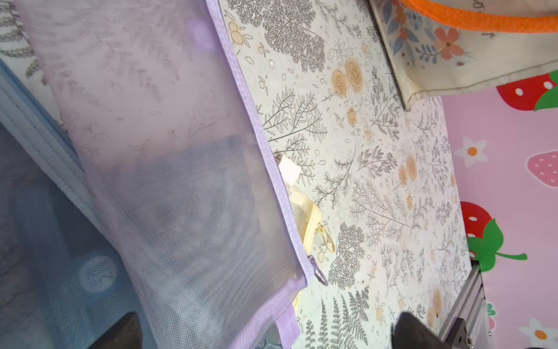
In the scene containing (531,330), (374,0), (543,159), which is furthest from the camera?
(531,330)

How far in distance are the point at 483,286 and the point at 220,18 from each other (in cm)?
73.6

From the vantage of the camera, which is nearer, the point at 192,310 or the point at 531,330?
the point at 192,310

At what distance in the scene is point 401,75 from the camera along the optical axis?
0.404 meters

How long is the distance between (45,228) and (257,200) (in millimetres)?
119

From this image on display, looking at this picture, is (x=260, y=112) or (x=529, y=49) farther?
(x=529, y=49)

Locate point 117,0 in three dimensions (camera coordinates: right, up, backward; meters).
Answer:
(-0.090, 0.091, -0.147)

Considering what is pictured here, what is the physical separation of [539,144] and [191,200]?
0.656m

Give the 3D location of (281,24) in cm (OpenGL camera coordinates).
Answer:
(0.1, 12.8, -24.4)

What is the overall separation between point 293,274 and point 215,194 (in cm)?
8.7

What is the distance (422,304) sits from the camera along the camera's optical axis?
388mm

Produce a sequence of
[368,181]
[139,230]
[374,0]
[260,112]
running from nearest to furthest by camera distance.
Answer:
[139,230] → [260,112] → [368,181] → [374,0]

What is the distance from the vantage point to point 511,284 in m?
0.589

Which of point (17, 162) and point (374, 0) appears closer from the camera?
point (17, 162)

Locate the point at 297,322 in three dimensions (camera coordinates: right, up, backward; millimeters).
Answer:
(14, -108, -216)

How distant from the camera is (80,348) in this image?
0.120m

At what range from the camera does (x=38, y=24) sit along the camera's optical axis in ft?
0.401

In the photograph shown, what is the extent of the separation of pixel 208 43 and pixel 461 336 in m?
0.548

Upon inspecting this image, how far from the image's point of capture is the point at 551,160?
518 mm

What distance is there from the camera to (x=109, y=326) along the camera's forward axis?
129 millimetres

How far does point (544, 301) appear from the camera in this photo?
55.8 cm

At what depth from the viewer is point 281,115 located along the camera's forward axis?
230mm

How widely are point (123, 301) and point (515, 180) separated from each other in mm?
694
